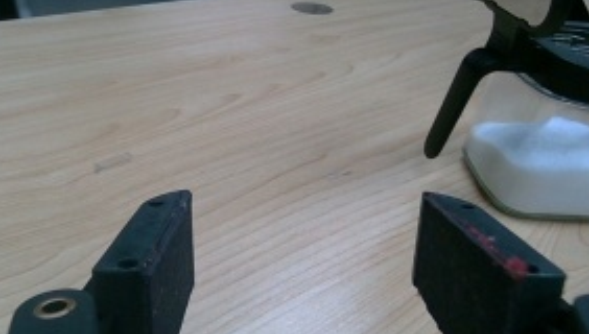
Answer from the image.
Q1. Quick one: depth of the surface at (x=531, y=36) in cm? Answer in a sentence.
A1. The estimated depth of the surface at (x=531, y=36) from the camera is 19.9 centimetres.

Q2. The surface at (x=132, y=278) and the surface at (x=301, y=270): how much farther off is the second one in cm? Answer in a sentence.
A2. The offset in depth of the surface at (x=301, y=270) relative to the surface at (x=132, y=278) is 12.9 centimetres.

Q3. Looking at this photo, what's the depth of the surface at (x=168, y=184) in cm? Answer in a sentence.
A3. The camera is separated from the surface at (x=168, y=184) by 23.4 centimetres.

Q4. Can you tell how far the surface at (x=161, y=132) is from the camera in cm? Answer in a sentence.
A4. Judging by eye, the surface at (x=161, y=132) is 27.8 centimetres from the camera.

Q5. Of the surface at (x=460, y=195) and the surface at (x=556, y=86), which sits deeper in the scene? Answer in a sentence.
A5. Between the surface at (x=460, y=195) and the surface at (x=556, y=86), the object deeper in the scene is the surface at (x=460, y=195).

